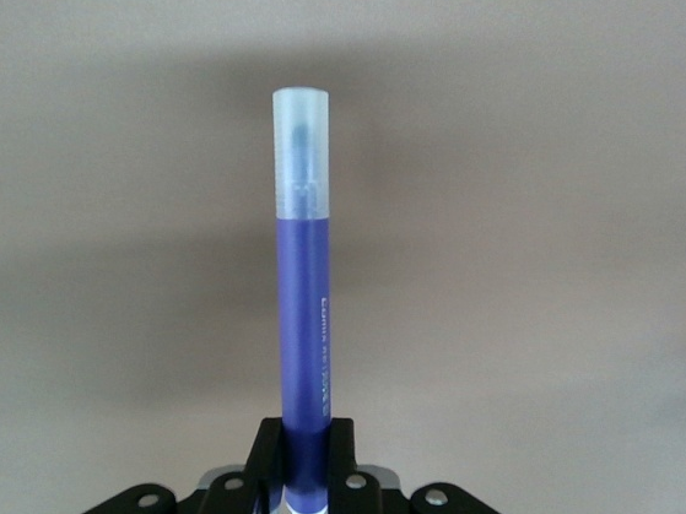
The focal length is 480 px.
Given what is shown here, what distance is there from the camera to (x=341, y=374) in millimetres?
348

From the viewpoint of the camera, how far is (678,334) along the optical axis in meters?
0.362

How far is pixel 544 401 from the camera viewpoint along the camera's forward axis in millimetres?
383

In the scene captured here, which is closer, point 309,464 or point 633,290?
point 309,464

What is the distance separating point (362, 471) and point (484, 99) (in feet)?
0.708

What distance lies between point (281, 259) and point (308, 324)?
0.021 metres

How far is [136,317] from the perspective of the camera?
12.15 inches

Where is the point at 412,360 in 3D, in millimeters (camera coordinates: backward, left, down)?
(-349, -51, 76)

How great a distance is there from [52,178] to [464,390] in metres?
0.315

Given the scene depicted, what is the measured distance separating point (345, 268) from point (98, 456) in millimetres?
251

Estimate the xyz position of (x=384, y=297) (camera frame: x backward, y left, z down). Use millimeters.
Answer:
(-320, -28, 27)

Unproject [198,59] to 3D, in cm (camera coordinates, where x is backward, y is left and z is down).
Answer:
(-24.1, 7.4, -10.0)

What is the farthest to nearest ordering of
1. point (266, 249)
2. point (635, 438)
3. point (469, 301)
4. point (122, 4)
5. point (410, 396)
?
point (635, 438) > point (410, 396) > point (469, 301) > point (266, 249) > point (122, 4)

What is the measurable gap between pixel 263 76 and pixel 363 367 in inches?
8.22

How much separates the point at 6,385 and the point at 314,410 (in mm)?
295

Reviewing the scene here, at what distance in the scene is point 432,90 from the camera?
0.261m

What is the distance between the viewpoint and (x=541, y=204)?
0.984ft

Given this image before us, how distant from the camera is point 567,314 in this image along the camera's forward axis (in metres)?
0.343

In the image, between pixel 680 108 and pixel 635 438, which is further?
pixel 635 438

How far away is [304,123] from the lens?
0.133 meters

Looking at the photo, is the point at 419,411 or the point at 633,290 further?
the point at 419,411

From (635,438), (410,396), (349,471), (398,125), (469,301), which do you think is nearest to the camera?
(349,471)

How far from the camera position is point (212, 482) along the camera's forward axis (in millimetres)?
117
